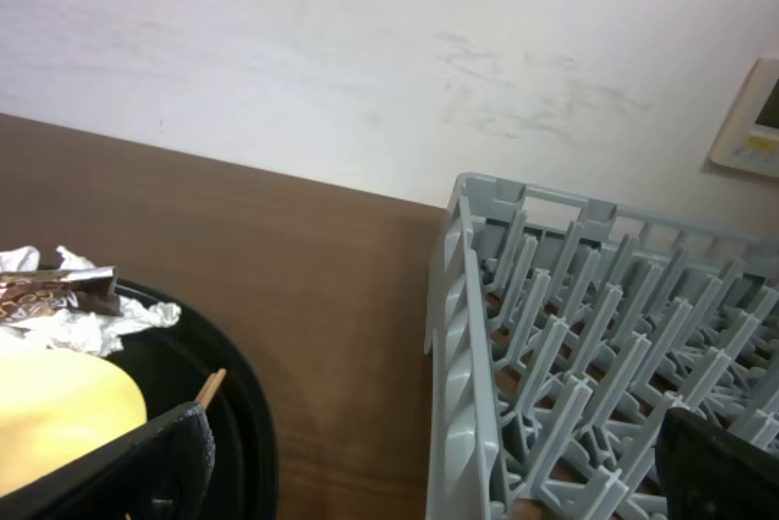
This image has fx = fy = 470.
**Does the paper at (84, 332) appear somewhere other than right of the photo's centre?**
yes

**To centre the paper at (84, 332) in the photo, should the paper at (84, 332) be slid left or right, as seen from the camera?**
right

**Does hugging the right side of the frame give more or less clearance from the shallow black tray at (170, 356) than hugging the left side?**
more

